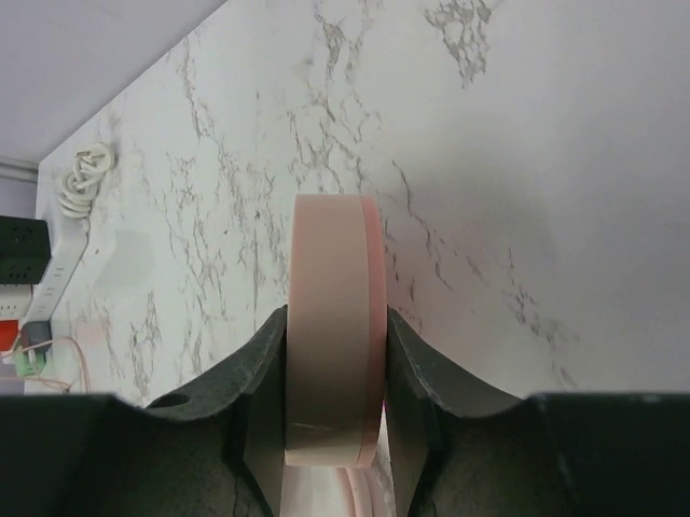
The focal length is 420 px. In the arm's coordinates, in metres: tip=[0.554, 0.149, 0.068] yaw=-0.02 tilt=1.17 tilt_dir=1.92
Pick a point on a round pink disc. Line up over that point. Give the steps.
Round pink disc: at (329, 345)
Where the gripper would land: (418, 319)
Error right in the picture ≈ 0.018 m, ignoring height (the point only appears left of the landing spot because of the viewpoint)
Error up in the picture ≈ -0.008 m
Picture right, in the arm's axes = (cos(yaw), sin(yaw)) = (cos(-0.02), sin(-0.02)) = (1.000, -0.020)
Picture up, in the arm's axes = (-sin(yaw), cos(yaw)) = (0.020, 1.000)
Move = error right · picture right + error up · picture up = 0.018 · (1.000, -0.020) + (-0.008) · (0.020, 1.000) = (0.018, -0.008) m
Goal = tip + move = (0.554, 0.149) + (0.018, -0.008) = (0.572, 0.141) m
Length of the move = √(0.018² + (-0.008)²) = 0.01970 m
Lined up before moving (within 0.02 m)? 0.01970 < 0.02, so yes
